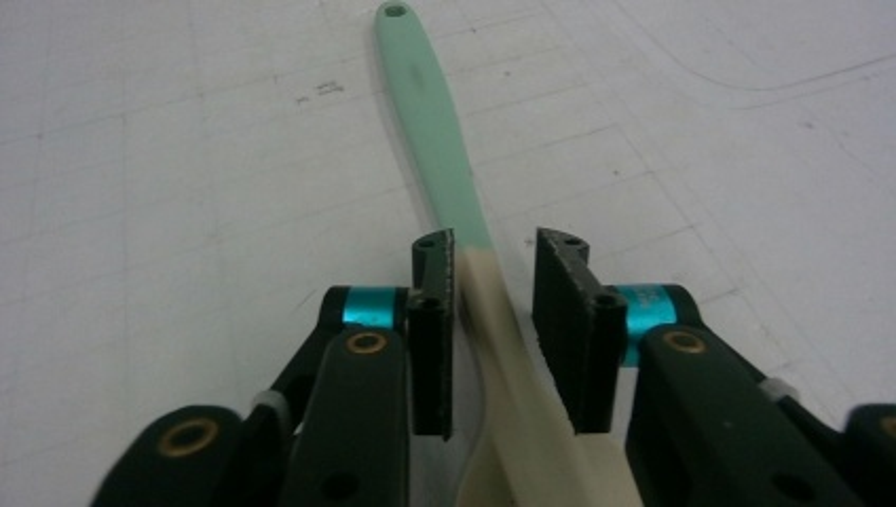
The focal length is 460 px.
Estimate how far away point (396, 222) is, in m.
0.117
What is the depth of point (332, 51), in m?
0.151
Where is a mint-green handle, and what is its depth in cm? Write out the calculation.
Location: (415, 79)
Edge pixels: (405, 135), (455, 118)
Apparent span = √((455 − 405)² + (135 − 118)²) = 53 px
True span ≈ 1.6 cm
Depth = focal length × true span ÷ apparent span = 460 × 1.6 ÷ 53 = 13.9 cm
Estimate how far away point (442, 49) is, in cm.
15.0
